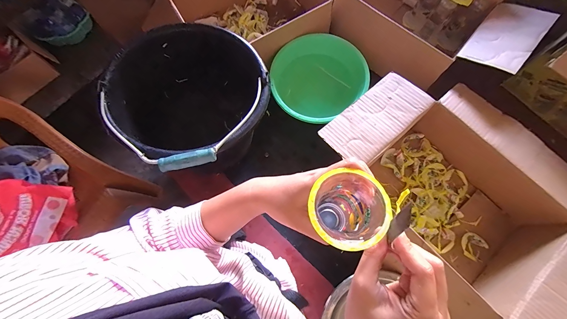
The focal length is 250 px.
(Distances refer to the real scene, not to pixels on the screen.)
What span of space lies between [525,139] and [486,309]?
34.9cm

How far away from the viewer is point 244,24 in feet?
2.286

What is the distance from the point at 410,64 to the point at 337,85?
0.237 meters

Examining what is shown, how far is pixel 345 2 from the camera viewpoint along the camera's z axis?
24.53 inches

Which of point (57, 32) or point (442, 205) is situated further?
point (57, 32)

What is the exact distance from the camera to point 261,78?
1.413 ft

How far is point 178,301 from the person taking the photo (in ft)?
0.625

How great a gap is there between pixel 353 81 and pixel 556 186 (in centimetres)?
44.0

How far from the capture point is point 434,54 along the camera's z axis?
2.133 ft

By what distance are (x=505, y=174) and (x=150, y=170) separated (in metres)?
1.383

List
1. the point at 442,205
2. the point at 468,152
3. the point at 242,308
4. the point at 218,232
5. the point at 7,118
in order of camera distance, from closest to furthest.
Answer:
1. the point at 242,308
2. the point at 218,232
3. the point at 442,205
4. the point at 468,152
5. the point at 7,118

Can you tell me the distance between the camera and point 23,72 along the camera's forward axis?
998 mm

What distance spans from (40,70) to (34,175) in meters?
0.430

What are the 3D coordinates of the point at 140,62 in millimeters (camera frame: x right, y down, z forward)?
(-268, -182, 473)

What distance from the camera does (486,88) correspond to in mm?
714

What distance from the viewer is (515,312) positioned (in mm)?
417

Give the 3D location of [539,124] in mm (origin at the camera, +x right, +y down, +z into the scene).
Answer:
(677, -92, 669)

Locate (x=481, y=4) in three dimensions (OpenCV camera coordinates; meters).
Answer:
(0.491, -0.383, 0.625)

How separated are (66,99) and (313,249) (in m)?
1.291

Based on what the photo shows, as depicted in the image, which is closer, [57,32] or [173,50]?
[173,50]

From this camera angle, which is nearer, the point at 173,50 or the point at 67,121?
the point at 173,50

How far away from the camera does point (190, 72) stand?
21.88 inches

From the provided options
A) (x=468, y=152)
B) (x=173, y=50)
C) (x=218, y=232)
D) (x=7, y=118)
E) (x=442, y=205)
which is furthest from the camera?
(x=7, y=118)
